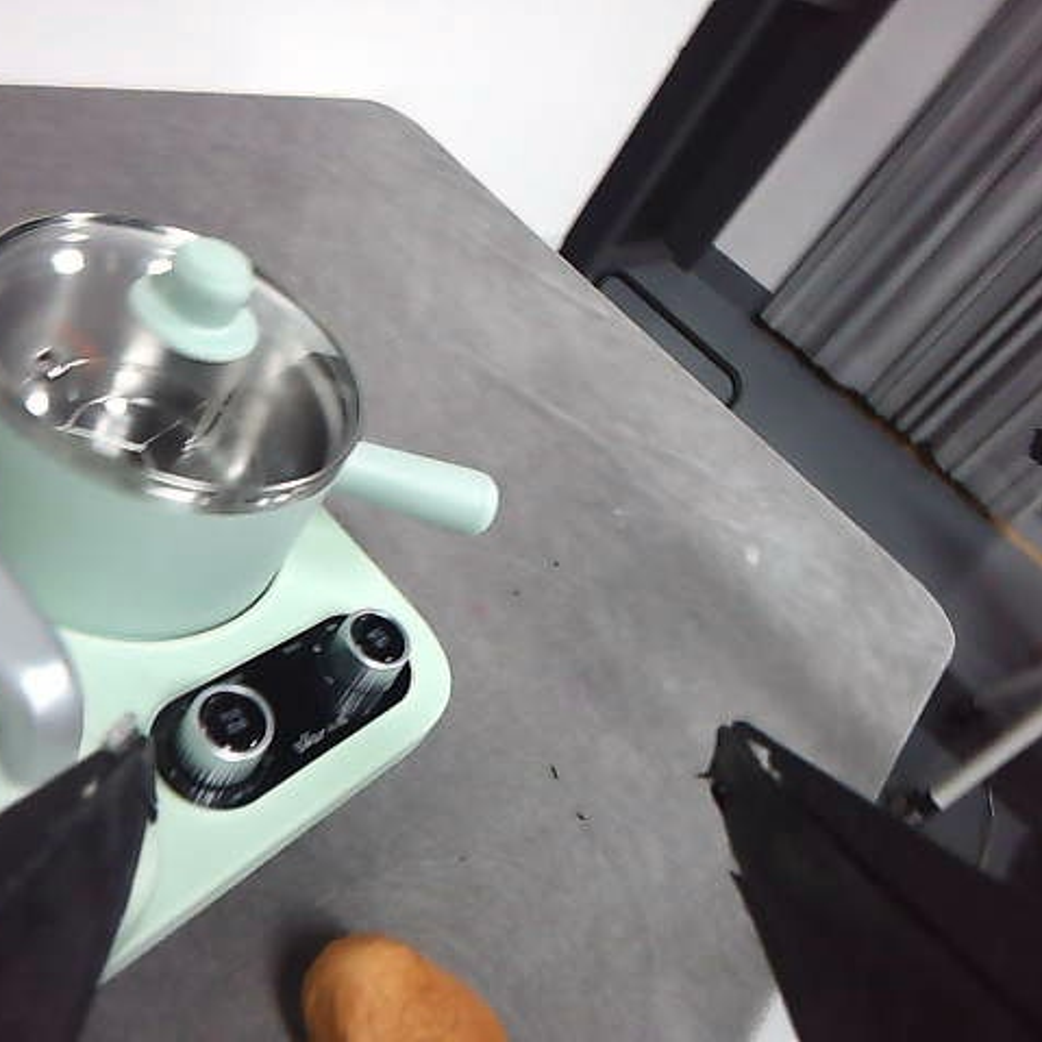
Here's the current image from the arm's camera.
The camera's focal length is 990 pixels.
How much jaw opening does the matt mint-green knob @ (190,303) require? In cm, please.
4.5 cm
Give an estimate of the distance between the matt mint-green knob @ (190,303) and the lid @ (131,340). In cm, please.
2.8 cm
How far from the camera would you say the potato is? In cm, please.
37.0 cm
